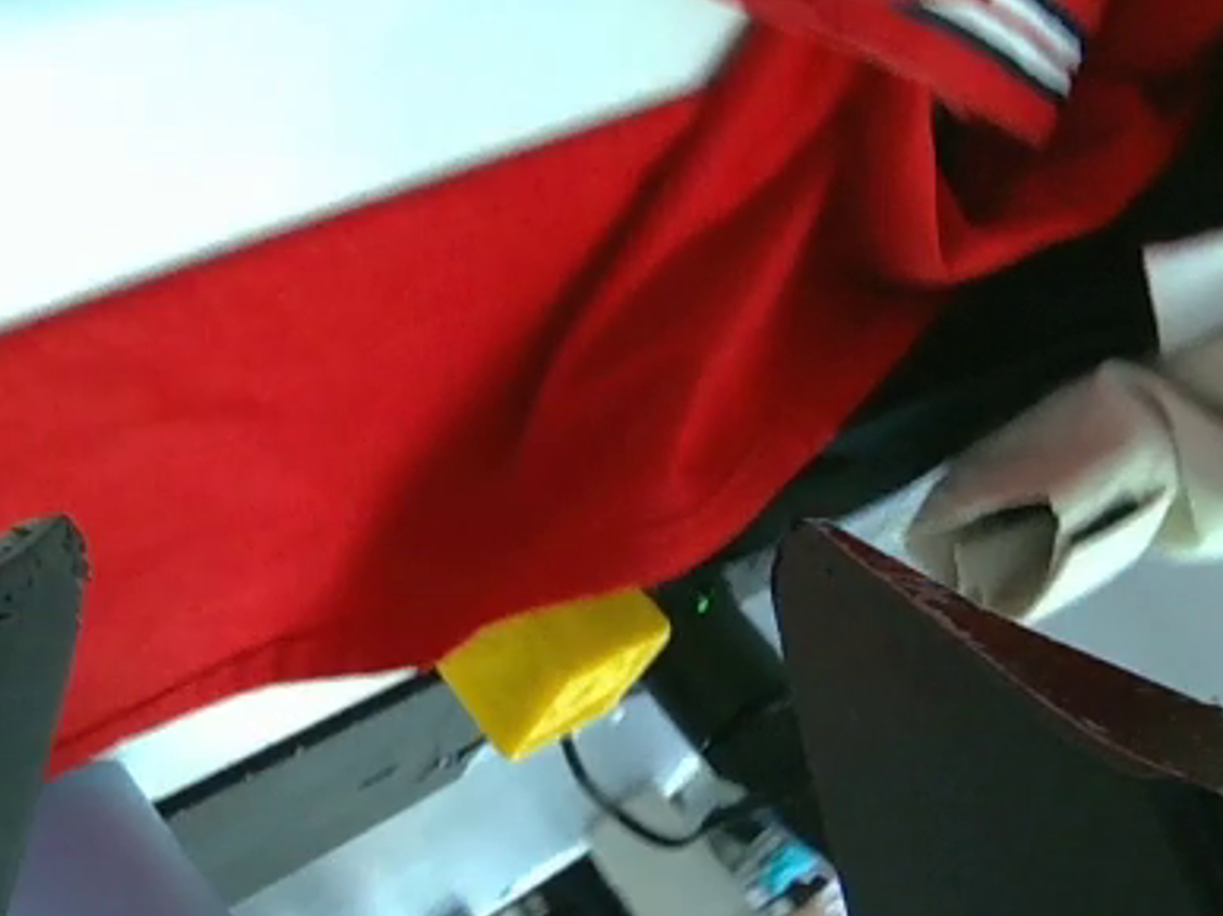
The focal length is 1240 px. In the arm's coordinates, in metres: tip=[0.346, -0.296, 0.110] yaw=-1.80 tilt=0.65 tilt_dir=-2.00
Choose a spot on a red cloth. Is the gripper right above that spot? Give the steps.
Red cloth: at (462, 412)
Spot straight below the gripper: (82, 123)
Gap right in the picture: about 0.070 m
Gap up in the picture: about -0.143 m
Picture right, in the arm's axes = (cos(yaw), sin(yaw)) = (cos(-1.80), sin(-1.80)) = (-0.227, -0.974)
Picture up, in the arm's axes = (-sin(yaw), cos(yaw)) = (0.974, -0.227)
Move = gap right * picture right + gap up * picture up = 0.070 * (-0.227, -0.974) + (-0.143) * (0.974, -0.227) = (-0.155, -0.036) m
New position = tip + move = (0.346, -0.296) + (-0.155, -0.036) = (0.191, -0.332) m
Distance to move = sqrt((-0.155)^2 + (-0.036)^2) = 0.159 m
Lined up (within 0.02 m)? 0.159 >= 0.02, so no
